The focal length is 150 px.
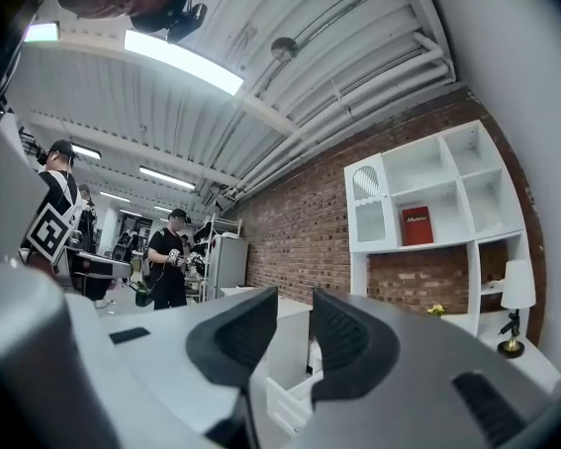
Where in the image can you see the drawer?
[289, 399]

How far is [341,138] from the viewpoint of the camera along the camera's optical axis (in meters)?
1.48

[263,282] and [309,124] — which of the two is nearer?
[309,124]

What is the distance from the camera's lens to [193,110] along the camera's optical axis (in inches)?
60.96

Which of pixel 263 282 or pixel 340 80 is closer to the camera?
pixel 340 80

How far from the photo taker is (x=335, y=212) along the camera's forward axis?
1.43 meters

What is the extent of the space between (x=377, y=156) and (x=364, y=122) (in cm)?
66.6

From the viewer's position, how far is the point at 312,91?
125.3 cm

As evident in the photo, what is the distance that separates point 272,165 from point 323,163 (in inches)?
30.88

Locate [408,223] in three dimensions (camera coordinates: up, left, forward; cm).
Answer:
(-0.2, -81.6, 77.0)

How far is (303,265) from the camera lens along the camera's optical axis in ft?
5.42

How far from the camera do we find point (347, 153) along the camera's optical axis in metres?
1.42

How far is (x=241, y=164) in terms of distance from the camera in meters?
2.75

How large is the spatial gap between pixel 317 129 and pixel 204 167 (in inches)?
93.83

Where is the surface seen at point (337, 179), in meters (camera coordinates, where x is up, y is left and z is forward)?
(0.479, -0.609, 1.476)

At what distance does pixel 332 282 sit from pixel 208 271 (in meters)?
2.32

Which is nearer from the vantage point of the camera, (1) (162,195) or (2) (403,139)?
(2) (403,139)

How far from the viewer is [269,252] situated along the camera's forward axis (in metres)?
2.25
